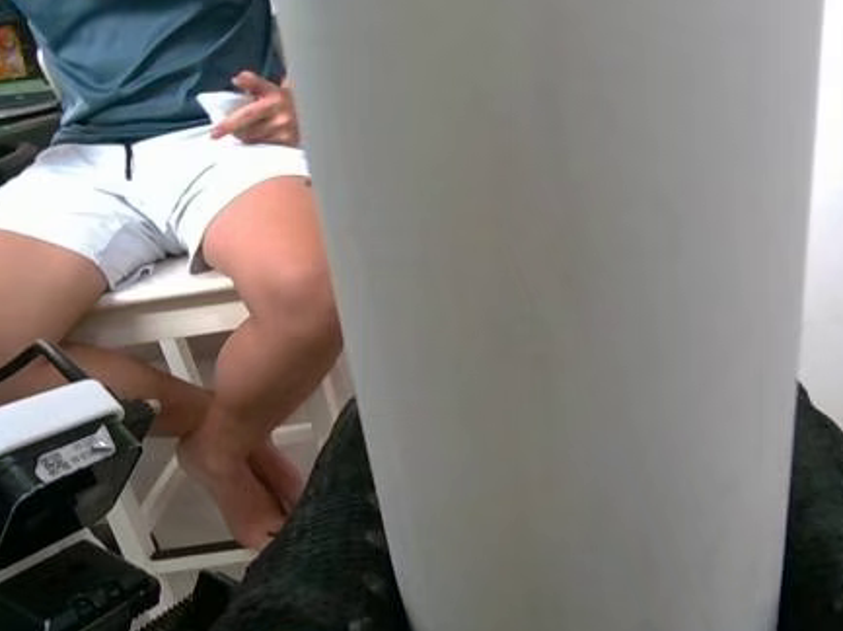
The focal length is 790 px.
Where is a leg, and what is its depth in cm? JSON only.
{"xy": [261, 238], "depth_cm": 84.5}
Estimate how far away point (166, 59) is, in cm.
93.0
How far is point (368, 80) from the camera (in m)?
0.061
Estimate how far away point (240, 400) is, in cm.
88.1
